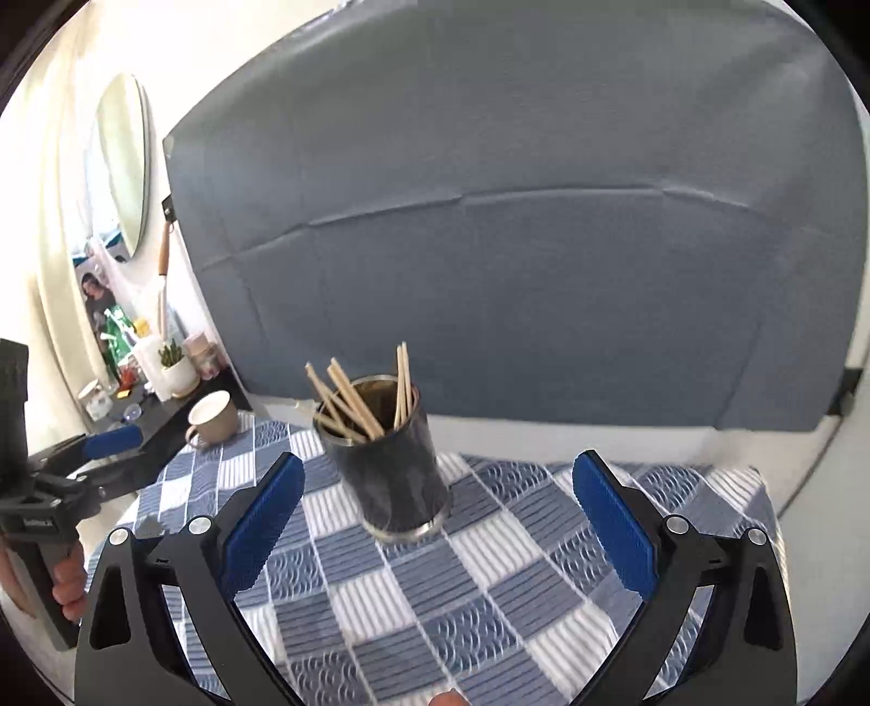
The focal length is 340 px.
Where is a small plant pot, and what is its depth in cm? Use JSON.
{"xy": [182, 378], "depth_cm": 58.1}
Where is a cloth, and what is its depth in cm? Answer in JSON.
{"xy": [517, 592], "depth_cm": 26.4}
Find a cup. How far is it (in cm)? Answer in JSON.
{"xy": [394, 479], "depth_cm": 29.1}
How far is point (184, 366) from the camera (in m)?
0.58
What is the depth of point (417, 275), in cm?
38.8
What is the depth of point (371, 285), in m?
0.42
